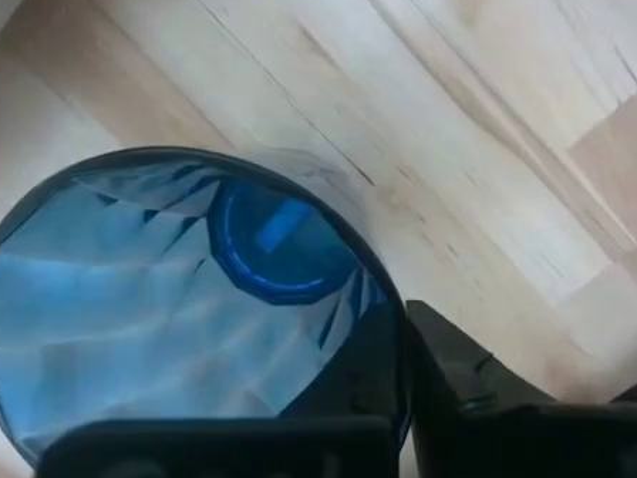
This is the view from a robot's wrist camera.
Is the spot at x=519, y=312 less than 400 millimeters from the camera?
Yes
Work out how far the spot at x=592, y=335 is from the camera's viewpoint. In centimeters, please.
About 20.3 centimeters
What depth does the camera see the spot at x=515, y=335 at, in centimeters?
About 20.7 centimeters
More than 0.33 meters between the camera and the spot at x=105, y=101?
No
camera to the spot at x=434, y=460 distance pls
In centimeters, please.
About 7.0 centimeters
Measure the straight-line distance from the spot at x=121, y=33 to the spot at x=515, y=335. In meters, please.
About 0.214 meters
